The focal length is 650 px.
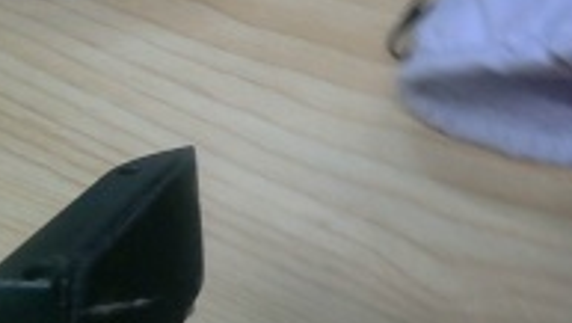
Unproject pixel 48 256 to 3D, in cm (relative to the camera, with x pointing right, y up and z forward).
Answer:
(-2.3, -1.0, 6.9)

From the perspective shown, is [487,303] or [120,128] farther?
[120,128]

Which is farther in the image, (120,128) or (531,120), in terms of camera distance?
(120,128)

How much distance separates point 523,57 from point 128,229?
0.292 ft

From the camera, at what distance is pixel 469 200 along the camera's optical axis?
5.85 inches

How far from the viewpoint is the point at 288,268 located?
0.489 ft

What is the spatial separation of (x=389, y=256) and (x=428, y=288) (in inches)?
0.46

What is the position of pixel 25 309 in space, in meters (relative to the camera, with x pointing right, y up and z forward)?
(-0.024, -0.014, 0.066)

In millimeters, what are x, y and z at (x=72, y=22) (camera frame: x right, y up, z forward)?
(-64, 43, 211)

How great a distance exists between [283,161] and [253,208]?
0.58 inches

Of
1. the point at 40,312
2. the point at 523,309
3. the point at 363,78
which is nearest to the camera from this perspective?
the point at 40,312

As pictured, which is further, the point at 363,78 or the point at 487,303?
the point at 363,78

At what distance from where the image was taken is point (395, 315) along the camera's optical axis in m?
0.137

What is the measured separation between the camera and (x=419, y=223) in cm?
14.8

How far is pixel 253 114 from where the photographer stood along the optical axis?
177 mm

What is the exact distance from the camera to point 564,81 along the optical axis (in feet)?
0.459

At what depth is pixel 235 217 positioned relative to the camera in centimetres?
15.9

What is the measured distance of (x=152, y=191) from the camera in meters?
0.083

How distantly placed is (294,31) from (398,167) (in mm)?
58

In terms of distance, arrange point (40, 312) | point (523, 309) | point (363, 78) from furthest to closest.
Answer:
1. point (363, 78)
2. point (523, 309)
3. point (40, 312)

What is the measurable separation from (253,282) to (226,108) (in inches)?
2.08

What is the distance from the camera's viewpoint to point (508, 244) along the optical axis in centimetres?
14.0

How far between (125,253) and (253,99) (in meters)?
0.108
